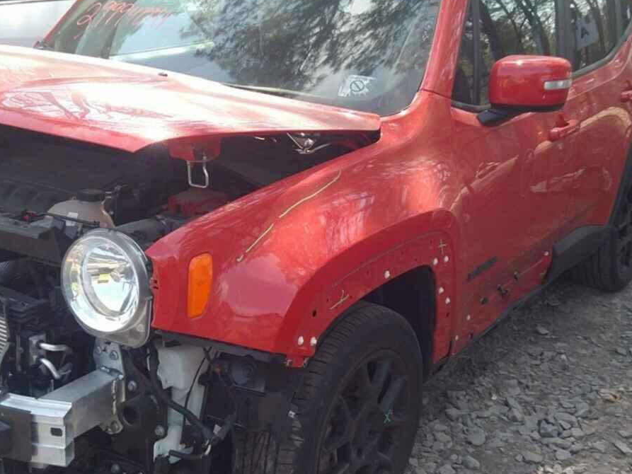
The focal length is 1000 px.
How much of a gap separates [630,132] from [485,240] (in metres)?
1.88

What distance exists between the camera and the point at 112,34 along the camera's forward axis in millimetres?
4245

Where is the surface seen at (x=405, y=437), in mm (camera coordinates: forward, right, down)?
(3540, 320, 716)

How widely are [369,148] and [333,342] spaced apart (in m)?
0.68

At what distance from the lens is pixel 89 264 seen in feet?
8.63

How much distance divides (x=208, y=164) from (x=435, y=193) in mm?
809

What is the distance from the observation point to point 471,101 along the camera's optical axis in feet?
12.4

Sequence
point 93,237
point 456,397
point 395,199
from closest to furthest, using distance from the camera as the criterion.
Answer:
1. point 93,237
2. point 395,199
3. point 456,397

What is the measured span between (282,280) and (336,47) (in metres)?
1.32

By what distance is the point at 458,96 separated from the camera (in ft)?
12.2

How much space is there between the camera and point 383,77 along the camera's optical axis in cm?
362

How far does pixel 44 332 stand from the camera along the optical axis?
2.78 metres

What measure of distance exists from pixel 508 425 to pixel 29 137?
7.74 ft

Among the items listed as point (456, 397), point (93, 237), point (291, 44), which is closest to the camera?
point (93, 237)

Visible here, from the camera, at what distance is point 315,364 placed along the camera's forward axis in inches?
116

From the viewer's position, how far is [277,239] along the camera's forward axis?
2817mm

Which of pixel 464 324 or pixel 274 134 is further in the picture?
pixel 464 324

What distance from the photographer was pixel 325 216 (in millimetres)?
2971

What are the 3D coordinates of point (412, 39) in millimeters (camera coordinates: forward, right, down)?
(3707, 358, -728)

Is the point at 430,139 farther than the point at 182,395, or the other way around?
the point at 430,139

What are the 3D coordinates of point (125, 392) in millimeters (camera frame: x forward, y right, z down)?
(2724, -522, 426)

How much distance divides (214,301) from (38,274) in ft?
2.08

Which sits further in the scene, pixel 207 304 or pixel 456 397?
pixel 456 397
